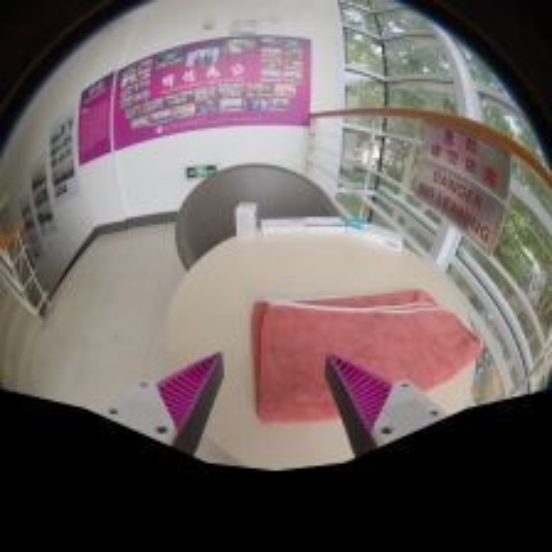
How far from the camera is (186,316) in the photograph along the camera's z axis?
313 mm

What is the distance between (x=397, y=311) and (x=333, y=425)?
0.21 metres

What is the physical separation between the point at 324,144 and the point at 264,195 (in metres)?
1.39

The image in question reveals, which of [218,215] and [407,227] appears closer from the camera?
[218,215]

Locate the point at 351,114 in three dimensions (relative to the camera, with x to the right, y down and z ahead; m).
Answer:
(0.444, -0.952, 0.950)

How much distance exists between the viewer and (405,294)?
0.35m

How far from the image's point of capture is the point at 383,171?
2256 millimetres

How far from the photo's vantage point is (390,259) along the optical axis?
451 millimetres

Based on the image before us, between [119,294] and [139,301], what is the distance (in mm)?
251

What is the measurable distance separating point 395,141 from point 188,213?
237.7cm

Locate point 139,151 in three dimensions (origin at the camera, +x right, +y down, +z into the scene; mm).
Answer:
(-1506, -1358, 1697)

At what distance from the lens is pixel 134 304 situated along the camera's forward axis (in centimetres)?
129.3

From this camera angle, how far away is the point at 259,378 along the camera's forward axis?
22.9cm

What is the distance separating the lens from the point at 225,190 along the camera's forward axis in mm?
1013

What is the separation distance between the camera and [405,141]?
1.68 metres

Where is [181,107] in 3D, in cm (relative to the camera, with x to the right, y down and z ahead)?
(-95.2, -168.0, 147.7)

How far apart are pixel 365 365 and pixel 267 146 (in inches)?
87.15

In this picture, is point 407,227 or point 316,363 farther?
point 407,227

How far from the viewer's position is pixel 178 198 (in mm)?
2168

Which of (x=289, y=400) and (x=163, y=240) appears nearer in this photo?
(x=289, y=400)

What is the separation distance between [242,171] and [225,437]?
111.7 centimetres

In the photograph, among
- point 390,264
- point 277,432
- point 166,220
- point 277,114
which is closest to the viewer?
point 277,432

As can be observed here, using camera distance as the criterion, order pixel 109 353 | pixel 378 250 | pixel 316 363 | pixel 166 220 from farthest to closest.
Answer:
1. pixel 166 220
2. pixel 109 353
3. pixel 378 250
4. pixel 316 363
